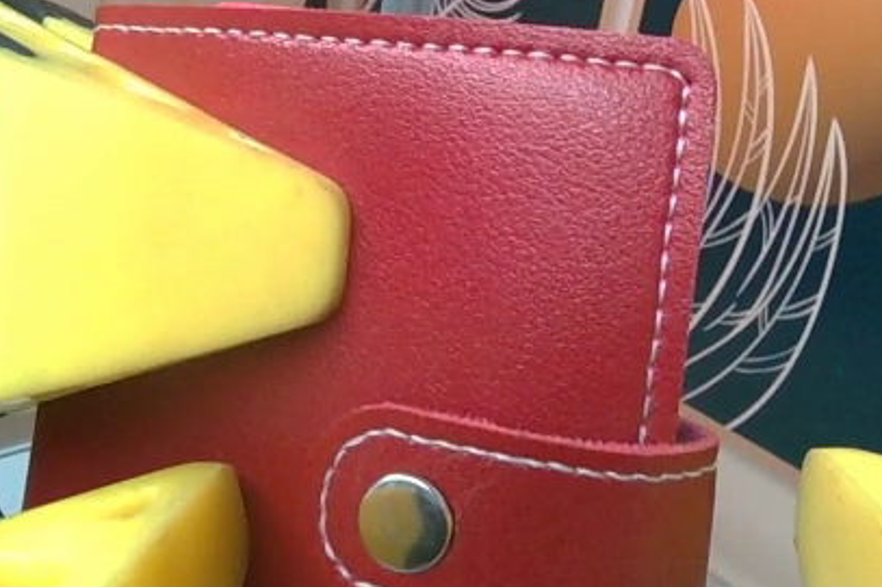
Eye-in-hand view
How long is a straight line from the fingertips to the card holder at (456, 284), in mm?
25 millimetres.
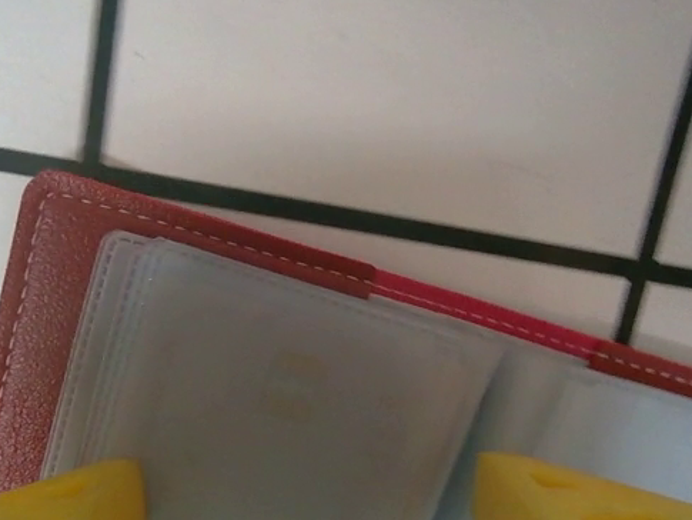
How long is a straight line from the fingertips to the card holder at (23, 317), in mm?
55 millimetres.
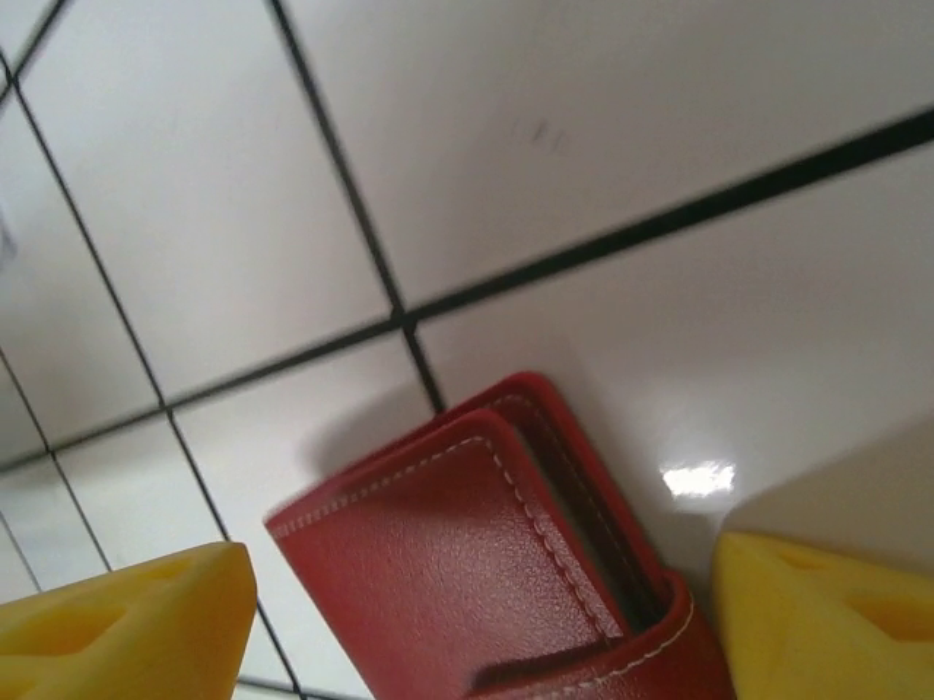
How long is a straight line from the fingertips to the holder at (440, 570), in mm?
10 millimetres.
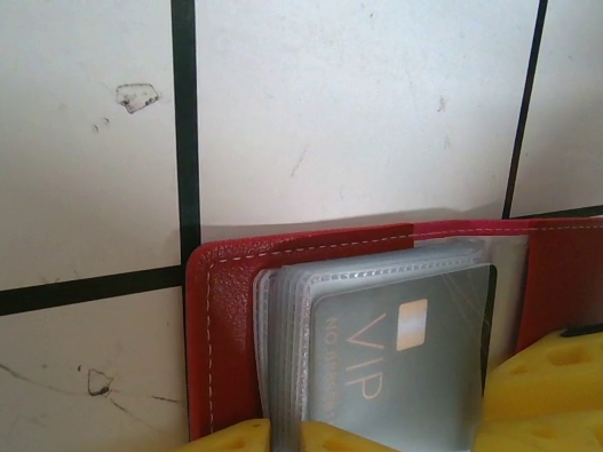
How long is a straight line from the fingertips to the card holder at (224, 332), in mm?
28 millimetres.
